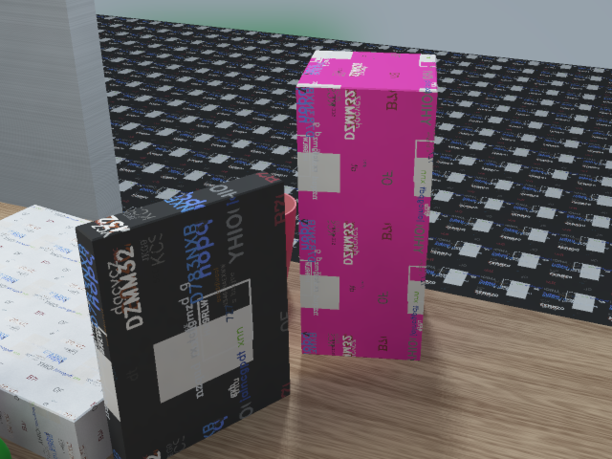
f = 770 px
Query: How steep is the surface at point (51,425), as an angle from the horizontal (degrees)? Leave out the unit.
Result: 90
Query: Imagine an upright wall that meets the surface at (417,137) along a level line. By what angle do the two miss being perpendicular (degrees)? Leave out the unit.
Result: 90
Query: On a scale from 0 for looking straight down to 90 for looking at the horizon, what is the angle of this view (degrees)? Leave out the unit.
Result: 63
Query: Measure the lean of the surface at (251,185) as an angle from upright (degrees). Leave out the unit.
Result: 89
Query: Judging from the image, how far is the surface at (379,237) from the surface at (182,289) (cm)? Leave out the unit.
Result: 13.9
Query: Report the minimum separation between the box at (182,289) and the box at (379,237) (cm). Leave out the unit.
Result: 3.5
